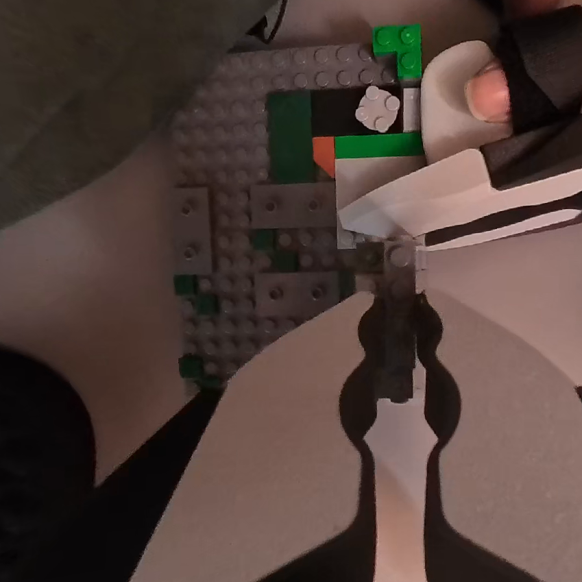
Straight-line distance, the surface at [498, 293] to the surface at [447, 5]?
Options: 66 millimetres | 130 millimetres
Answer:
130 millimetres
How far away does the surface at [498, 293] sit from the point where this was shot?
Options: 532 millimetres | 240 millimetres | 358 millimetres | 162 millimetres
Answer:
240 millimetres
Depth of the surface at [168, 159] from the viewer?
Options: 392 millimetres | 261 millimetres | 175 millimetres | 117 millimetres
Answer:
261 millimetres
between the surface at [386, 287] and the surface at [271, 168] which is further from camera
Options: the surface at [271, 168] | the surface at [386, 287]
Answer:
the surface at [271, 168]
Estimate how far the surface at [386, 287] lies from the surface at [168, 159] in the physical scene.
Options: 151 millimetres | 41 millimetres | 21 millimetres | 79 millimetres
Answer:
151 millimetres
